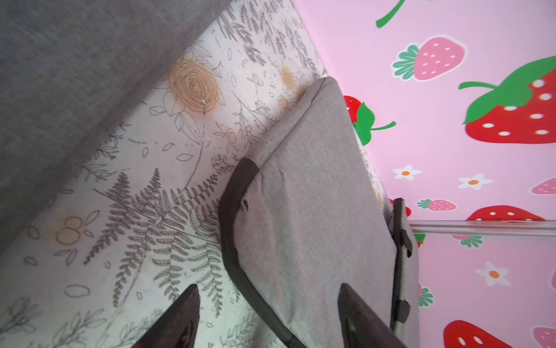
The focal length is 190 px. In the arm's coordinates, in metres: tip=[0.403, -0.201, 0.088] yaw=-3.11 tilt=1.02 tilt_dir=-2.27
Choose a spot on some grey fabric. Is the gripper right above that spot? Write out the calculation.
Grey fabric: pixel (85, 54)
Spot straight below the gripper: (197, 268)
Gap right in the picture ~ -0.079 m
Gap up in the picture ~ 0.099 m
Picture right, in the arm's axes = (cos(yaw), sin(yaw)) = (cos(-3.11), sin(-3.11)) = (-1.000, -0.032)
Picture up, in the arm's axes = (-sin(yaw), cos(yaw)) = (0.032, -1.000)
Move = gap right * picture right + gap up * picture up = -0.079 * (-1.000, -0.032) + 0.099 * (0.032, -1.000) = (0.082, -0.096) m
New position = tip + move = (0.403, -0.201) + (0.082, -0.096) = (0.485, -0.297) m
Distance to move = sqrt(0.082**2 + (-0.096)**2) = 0.126 m
Lined up (within 0.02 m)? 0.126 >= 0.02, so no
